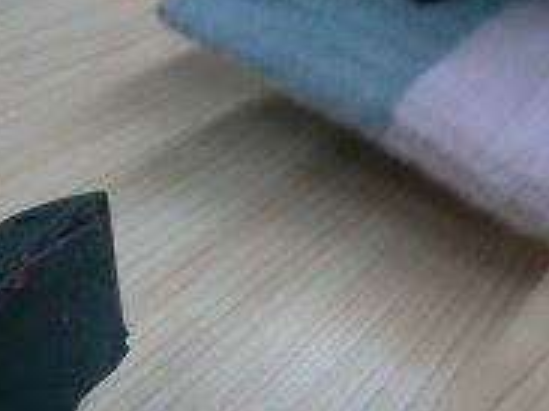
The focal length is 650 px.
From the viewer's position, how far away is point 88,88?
251mm

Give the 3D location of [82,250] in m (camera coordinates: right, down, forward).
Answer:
(-0.024, 0.006, 0.089)

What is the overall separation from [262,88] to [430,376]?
134 millimetres

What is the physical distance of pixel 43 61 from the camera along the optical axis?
0.886 feet

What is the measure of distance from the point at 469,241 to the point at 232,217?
67 mm

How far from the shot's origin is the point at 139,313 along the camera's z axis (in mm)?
167

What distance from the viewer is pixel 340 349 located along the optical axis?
152mm

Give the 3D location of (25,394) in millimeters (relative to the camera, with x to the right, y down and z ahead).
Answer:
(-28, 21, 79)

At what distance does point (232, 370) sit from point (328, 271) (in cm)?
3.7

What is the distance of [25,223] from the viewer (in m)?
0.087

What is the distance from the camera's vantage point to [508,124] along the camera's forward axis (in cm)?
14.1

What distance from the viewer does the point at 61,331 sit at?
8.5 centimetres

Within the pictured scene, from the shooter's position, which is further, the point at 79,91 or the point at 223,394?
the point at 79,91

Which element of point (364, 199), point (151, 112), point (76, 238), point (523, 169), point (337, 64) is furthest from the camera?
point (151, 112)

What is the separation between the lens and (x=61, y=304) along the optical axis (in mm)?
85

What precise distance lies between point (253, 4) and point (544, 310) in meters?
0.111

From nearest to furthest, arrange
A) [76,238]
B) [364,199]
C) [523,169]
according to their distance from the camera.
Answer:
[76,238] → [523,169] → [364,199]

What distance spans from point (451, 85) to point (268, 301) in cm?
6.9

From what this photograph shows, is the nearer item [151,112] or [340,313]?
[340,313]

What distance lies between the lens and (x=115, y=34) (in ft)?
0.932

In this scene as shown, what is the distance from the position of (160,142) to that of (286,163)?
0.044 meters

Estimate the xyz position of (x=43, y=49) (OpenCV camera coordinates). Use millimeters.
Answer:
(-91, -63, 278)
